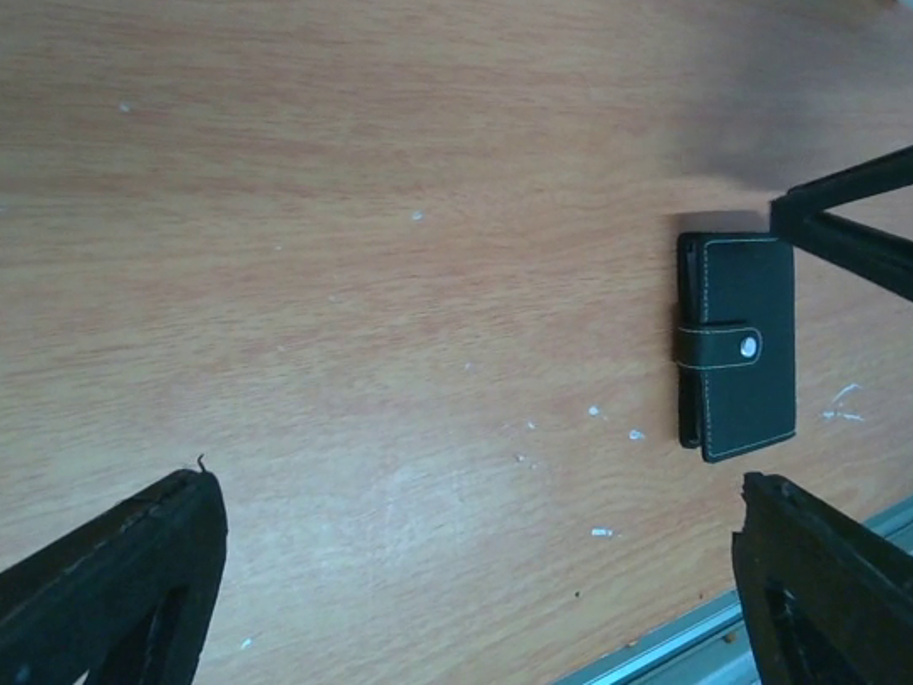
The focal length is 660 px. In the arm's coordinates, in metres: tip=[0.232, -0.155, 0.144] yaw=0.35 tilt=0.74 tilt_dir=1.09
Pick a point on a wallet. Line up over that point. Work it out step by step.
Wallet: pixel (736, 275)
Going straight down, the gripper lands at: (242, 385)
Gap right in the picture: about 0.217 m
Gap up in the picture: about 0.039 m
Picture right, in the arm's axes = (cos(yaw), sin(yaw)) = (cos(0.35), sin(0.35)) = (0.939, 0.343)
Picture up, in the arm's axes = (-sin(yaw), cos(yaw)) = (-0.343, 0.939)
Move = gap right * picture right + gap up * picture up = 0.217 * (0.939, 0.343) + 0.039 * (-0.343, 0.939) = (0.190, 0.111) m
Goal = tip + move = (0.232, -0.155) + (0.190, 0.111) = (0.422, -0.044) m
Distance to move = sqrt(0.190^2 + 0.111^2) = 0.220 m
Already lined up (within 0.02 m)? 0.220 >= 0.02, so no
